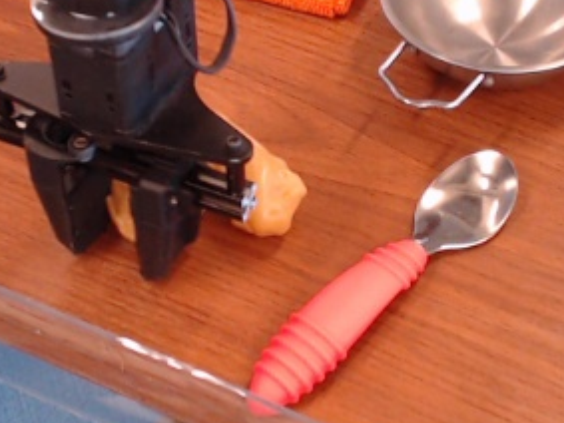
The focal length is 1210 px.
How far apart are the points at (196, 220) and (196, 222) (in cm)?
0.1
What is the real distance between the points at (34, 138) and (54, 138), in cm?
0.7
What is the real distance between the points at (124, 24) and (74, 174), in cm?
8.3
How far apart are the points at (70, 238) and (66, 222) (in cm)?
0.9
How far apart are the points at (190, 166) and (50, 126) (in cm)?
5.2
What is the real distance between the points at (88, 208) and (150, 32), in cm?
8.9
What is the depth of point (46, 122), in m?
0.412
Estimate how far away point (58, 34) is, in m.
0.358
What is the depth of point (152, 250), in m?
0.416
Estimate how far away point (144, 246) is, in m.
0.416
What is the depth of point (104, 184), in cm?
44.5
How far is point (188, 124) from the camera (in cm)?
39.4
